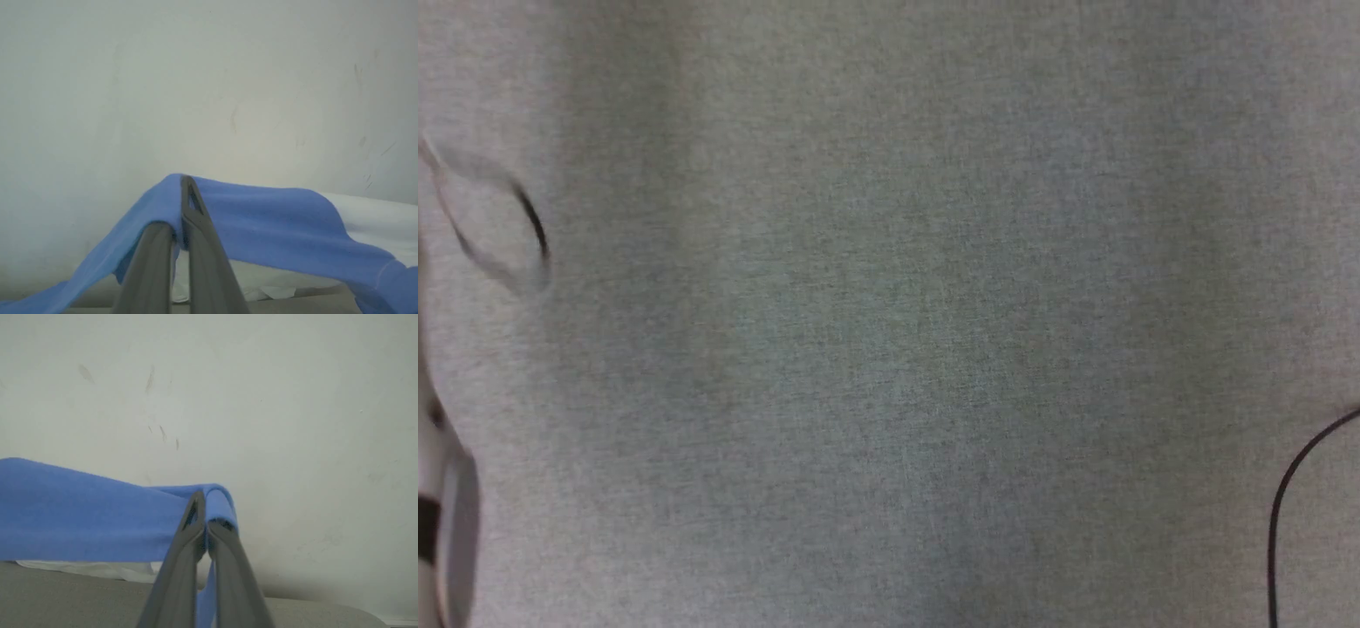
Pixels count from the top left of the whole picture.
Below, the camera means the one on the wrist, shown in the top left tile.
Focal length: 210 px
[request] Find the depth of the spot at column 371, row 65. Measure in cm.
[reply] 37 centimeters
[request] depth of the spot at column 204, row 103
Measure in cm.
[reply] 20 centimeters
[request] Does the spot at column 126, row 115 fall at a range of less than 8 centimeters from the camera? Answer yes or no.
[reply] No
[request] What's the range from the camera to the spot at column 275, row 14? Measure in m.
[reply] 0.28 meters
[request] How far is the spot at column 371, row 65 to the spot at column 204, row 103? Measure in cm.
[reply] 34 centimeters
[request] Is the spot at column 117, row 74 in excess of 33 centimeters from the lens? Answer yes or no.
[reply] No
